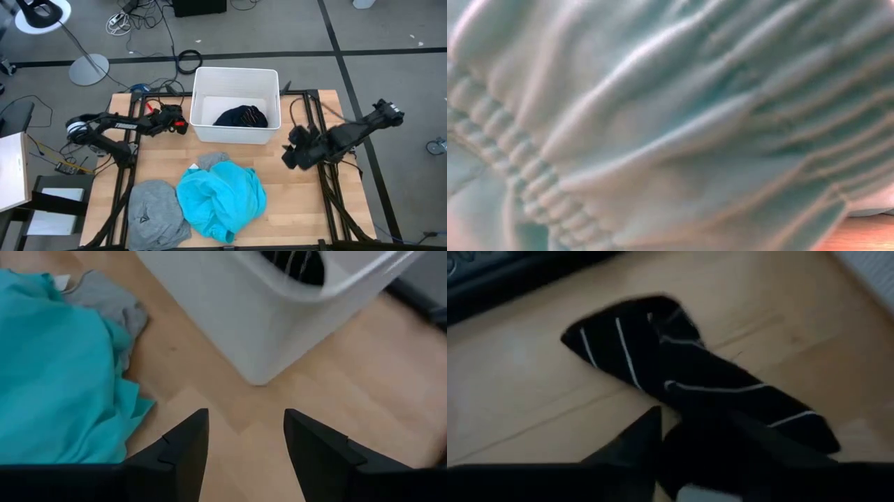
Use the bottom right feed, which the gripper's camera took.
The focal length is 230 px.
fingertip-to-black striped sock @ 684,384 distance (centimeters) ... 1.8
